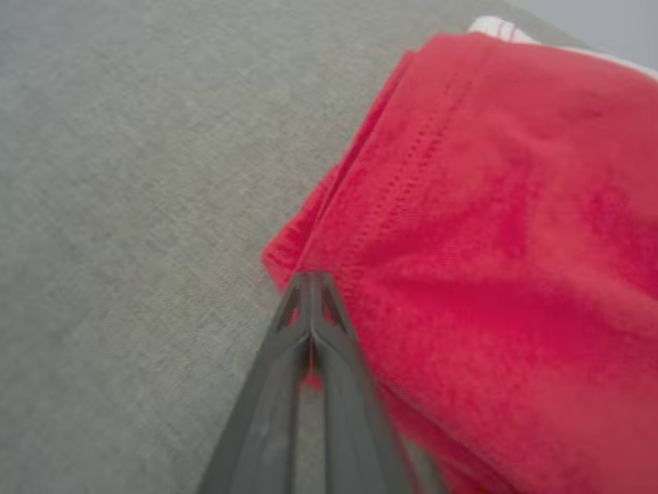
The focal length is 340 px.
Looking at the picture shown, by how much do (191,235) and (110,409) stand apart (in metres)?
0.06

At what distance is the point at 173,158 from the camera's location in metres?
0.14

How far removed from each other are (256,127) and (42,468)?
0.465 ft

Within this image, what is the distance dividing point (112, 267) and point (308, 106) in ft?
0.34

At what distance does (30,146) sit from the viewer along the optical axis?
13.8cm

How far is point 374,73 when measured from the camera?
168mm

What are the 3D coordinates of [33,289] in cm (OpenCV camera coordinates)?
(-10.5, 1.5, 11.3)

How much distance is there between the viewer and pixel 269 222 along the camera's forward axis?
126 mm

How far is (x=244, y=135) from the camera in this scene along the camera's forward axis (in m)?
0.14

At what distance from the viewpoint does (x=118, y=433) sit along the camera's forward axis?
9.6 centimetres

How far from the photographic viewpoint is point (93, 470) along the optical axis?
92 mm

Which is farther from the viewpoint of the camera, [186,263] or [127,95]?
[127,95]

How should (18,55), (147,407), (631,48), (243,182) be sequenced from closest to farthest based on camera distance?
1. (147,407)
2. (243,182)
3. (18,55)
4. (631,48)

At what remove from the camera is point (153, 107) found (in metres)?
0.15

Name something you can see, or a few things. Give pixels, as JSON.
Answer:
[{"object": "red hem", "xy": [500, 261]}]

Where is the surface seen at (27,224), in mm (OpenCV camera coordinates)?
(-115, -9, 123)

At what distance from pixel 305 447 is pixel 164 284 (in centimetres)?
7.1

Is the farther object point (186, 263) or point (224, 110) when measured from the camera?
point (224, 110)
